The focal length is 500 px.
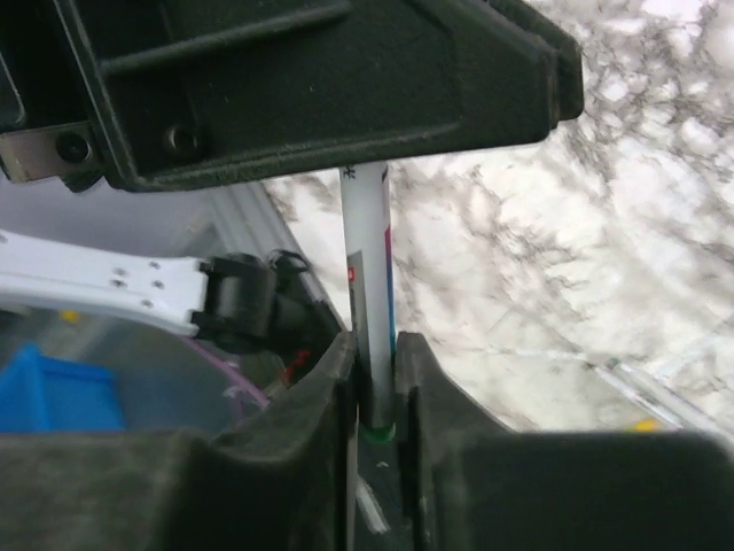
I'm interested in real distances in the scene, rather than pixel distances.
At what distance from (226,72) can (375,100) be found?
0.106 ft

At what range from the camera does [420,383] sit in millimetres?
98

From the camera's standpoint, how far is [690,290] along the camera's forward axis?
1.207 ft

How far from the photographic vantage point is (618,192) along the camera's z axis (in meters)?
0.421

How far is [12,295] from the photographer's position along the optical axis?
1.282ft

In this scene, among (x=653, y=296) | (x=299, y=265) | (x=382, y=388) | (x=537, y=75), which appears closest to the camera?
(x=537, y=75)

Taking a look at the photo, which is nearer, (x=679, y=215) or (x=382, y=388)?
(x=382, y=388)

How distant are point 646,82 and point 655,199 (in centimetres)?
11.8

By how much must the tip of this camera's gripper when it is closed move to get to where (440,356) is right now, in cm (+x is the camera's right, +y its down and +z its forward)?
(6.7, 5.8, 32.3)

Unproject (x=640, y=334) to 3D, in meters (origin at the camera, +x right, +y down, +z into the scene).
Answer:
(0.218, 0.047, 0.379)

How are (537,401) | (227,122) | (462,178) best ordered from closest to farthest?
(227,122) → (537,401) → (462,178)

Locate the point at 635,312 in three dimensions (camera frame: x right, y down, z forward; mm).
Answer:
(218, 30, 386)

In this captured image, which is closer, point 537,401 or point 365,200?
point 365,200

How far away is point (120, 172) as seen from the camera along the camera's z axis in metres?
0.103

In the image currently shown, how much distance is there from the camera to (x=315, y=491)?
6.5 cm

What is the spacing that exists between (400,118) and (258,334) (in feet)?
1.330

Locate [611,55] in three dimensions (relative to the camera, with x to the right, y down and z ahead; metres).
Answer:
(0.237, -0.213, 0.463)

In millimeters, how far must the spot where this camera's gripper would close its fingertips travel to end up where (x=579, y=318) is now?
315

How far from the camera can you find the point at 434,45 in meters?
0.075

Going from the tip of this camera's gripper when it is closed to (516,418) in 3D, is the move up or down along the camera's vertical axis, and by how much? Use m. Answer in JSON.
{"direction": "down", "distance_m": 0.103}

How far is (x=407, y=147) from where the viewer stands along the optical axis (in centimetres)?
8.3

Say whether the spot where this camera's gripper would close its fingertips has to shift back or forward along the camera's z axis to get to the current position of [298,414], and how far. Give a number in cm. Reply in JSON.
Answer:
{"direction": "back", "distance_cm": 6.4}

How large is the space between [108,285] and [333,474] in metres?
0.398

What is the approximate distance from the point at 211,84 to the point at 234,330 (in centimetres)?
37.3

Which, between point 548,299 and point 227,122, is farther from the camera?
point 548,299

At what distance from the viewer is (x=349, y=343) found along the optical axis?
0.419 ft

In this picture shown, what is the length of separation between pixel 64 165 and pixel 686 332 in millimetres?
405
